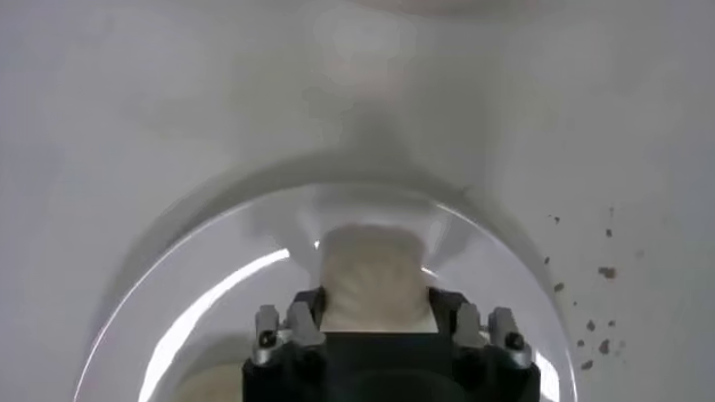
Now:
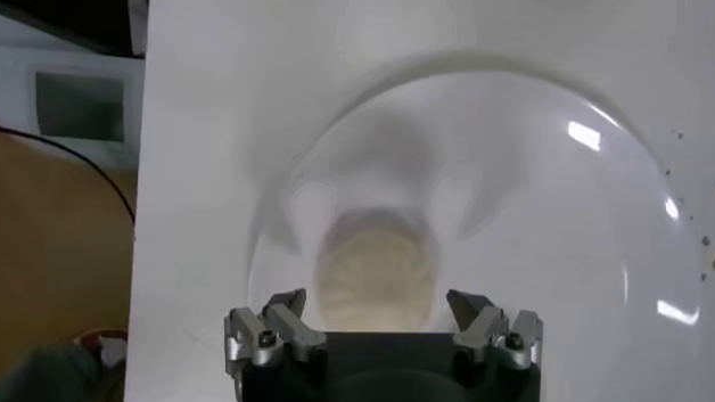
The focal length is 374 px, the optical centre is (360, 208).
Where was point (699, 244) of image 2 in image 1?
[584, 330]
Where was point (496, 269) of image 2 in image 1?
hidden
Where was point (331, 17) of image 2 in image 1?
[162, 123]
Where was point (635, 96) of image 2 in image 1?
[508, 182]
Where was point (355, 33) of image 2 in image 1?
[191, 139]
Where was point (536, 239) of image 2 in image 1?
hidden
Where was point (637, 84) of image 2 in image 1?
[508, 170]
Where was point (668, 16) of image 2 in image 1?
[533, 98]
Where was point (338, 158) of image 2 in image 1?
[173, 288]
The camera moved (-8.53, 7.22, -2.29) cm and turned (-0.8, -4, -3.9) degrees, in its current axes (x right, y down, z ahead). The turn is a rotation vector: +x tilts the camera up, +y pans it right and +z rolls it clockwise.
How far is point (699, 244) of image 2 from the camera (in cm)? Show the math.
Match in image 1: (584, 330)
Lens distortion: small
Without the rotation = (584, 330) rotated by (0.8, 4, 3.9) degrees = (611, 346)
Shift in y = 346 - 244 = 102 px
Pixels from centre = 346 - 208 = 138 px
Depth = (focal length * move down - pixels from centre * move ahead) / shift = (374 * 7.22 - 138 * (-2.29)) / 102 = (2700.28 - (-316.02)) / 102 = 3016.3 / 102 = 29.6 cm
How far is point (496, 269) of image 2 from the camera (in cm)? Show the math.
Match in image 1: hidden, so can't triangulate
Depth by eye: about 27.8 cm
